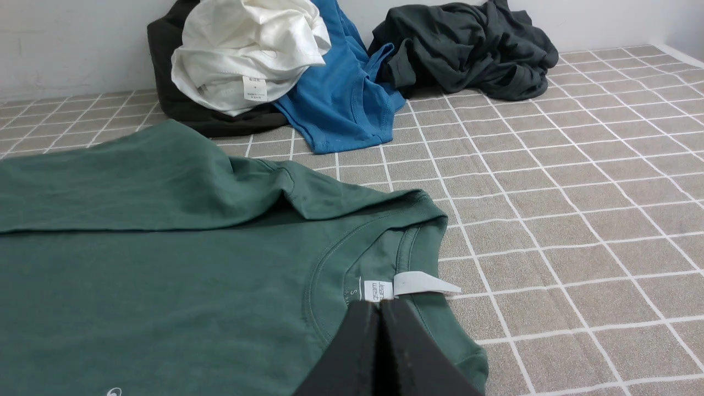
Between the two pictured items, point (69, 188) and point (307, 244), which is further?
point (69, 188)

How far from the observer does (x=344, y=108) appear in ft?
1.903

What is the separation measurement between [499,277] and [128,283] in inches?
11.01

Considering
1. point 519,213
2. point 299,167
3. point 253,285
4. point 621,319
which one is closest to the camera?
point 621,319

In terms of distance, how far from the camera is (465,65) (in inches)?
25.47

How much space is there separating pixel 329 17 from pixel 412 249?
1.229 feet

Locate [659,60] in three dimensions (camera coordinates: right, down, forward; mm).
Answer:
(431, -213, 726)

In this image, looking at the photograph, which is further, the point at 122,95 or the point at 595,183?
the point at 122,95

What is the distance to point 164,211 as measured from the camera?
458 millimetres

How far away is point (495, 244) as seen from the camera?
397 millimetres

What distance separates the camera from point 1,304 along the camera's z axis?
36.6 centimetres

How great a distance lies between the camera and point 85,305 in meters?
0.365

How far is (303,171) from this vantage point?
1.571 ft

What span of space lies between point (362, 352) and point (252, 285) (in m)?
0.298

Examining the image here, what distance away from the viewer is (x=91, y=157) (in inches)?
21.10

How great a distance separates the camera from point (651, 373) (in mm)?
291

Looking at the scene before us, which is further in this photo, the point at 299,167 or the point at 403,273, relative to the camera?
the point at 299,167

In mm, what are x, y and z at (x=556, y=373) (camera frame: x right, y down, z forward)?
(114, 98, 295)

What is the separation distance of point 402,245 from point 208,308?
0.154 m

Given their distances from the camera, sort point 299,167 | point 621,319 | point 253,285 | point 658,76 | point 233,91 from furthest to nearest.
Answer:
point 658,76 > point 233,91 > point 299,167 > point 253,285 > point 621,319

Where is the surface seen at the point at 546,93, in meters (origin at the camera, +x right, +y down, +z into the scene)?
(0.238, -0.148, 0.649)

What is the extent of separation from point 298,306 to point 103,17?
0.557 meters

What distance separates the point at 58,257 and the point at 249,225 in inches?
6.10
